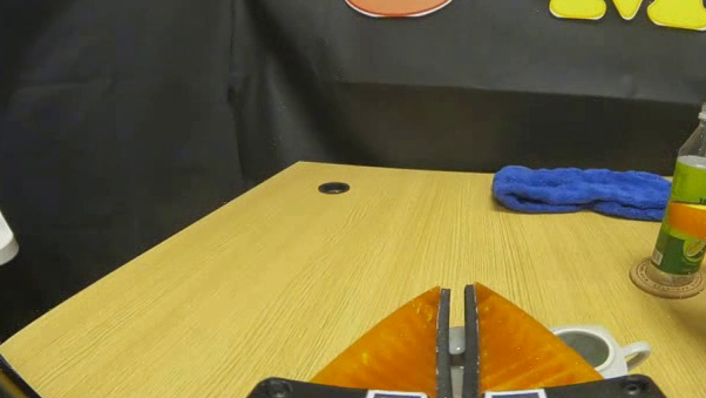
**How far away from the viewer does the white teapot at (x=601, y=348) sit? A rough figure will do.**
7 in

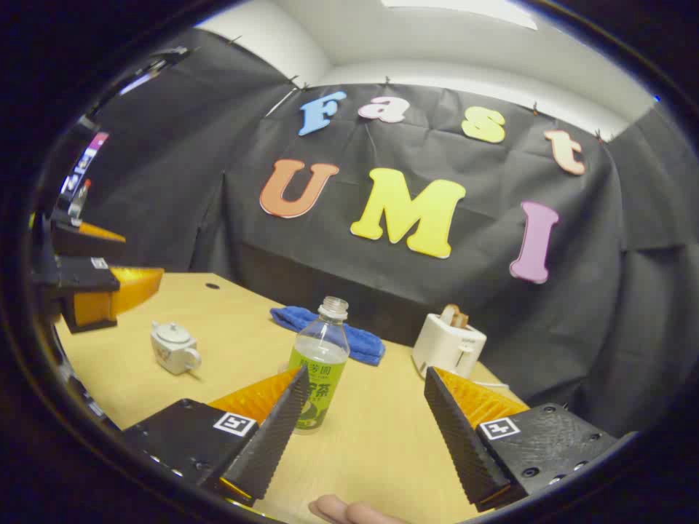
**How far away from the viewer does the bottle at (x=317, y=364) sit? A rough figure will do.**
8 in

